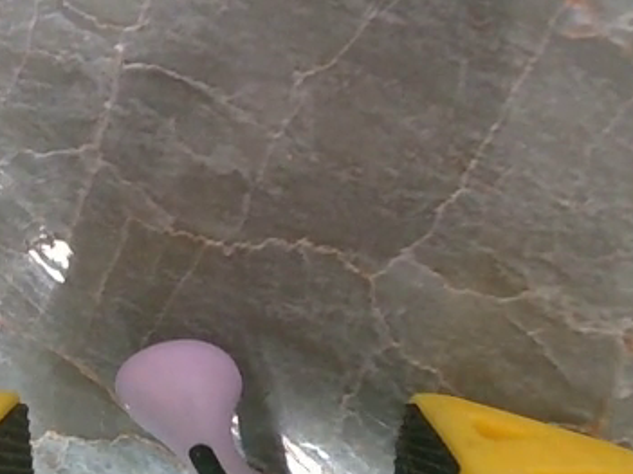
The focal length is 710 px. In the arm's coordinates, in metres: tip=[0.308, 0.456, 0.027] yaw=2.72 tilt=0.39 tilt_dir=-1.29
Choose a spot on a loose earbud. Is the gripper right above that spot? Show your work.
Loose earbud: at (192, 419)
Where the gripper would land: (215, 424)
Error right in the image ≈ -0.001 m
Error up in the image ≈ 0.005 m
Image right, in the arm's axes = (cos(yaw), sin(yaw)) = (cos(2.72), sin(2.72)) = (-0.912, 0.409)
Image up, in the arm's axes = (-sin(yaw), cos(yaw)) = (-0.409, -0.912)
Move = error right · image right + error up · image up = -0.001 · (-0.912, 0.409) + 0.005 · (-0.409, -0.912) = (-0.001, -0.005) m
New position = tip + move = (0.308, 0.456) + (-0.001, -0.005) = (0.307, 0.451) m
Distance to move = √((-0.001)² + (-0.005)²) = 0.005 m
Lined up (within 0.02 m)? 0.005 < 0.02, so yes
